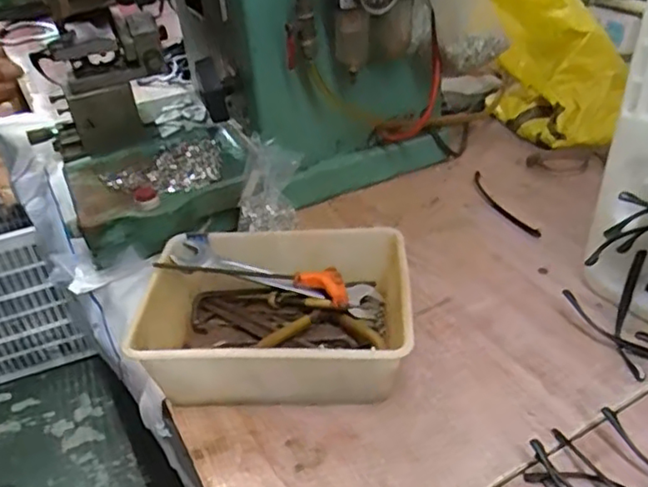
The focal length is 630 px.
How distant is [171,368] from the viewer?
44.2cm

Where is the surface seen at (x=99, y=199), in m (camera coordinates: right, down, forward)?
(-0.225, -0.044, 0.629)

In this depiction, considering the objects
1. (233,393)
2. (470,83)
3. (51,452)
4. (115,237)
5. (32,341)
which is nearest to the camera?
(233,393)

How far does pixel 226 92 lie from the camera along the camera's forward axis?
69.6 cm

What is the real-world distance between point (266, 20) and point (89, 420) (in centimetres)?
115.0

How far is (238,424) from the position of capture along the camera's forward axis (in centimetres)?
46.6

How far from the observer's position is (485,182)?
2.355 ft

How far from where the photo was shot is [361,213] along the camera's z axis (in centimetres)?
69.9

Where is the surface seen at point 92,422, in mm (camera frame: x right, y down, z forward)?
(-524, 405, 1421)

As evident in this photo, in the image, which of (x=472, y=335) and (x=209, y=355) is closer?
(x=209, y=355)

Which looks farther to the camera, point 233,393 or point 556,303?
point 556,303

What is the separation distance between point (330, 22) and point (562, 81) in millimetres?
350

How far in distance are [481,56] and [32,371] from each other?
1363 millimetres

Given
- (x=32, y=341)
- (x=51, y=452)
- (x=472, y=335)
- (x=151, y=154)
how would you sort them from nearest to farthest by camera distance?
(x=472, y=335)
(x=151, y=154)
(x=51, y=452)
(x=32, y=341)

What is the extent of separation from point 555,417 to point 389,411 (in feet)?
0.385

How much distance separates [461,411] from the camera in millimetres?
458

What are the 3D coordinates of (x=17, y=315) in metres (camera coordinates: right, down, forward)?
(-0.706, 0.166, 1.448)

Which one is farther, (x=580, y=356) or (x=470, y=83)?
(x=470, y=83)

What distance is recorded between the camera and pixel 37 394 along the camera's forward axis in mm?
1494

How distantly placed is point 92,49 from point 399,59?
338 millimetres

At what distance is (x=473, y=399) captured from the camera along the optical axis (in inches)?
18.33

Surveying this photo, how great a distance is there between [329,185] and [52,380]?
1145mm

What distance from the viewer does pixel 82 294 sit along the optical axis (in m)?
0.614
